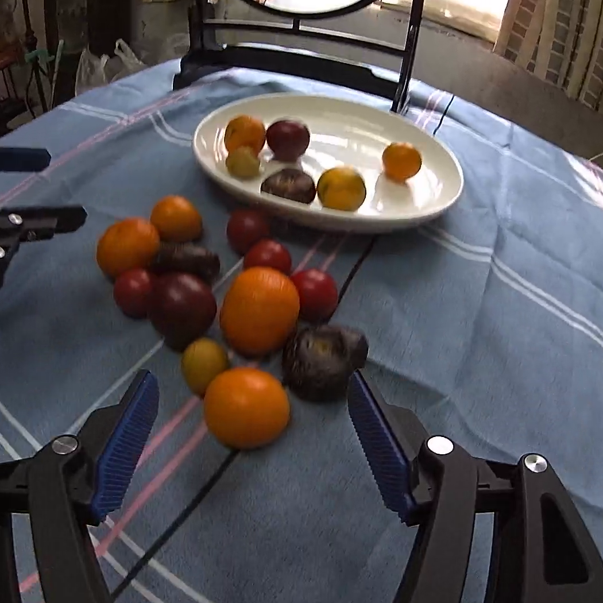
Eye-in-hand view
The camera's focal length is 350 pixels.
Given the location of the plate near (x=349, y=133), the move that brings the dark red fruit near (x=247, y=227) there in camera terms is 11.3 cm to the right, 13.4 cm up and 13.3 cm forward.
the depth move for the plate near (x=349, y=133) to reach the wrinkled dark fruit near (x=320, y=359), relative to the camera, is closer
For the plate near (x=349, y=133) versus the wrinkled dark fruit near (x=320, y=359) in the camera frame, the vertical direction is up.
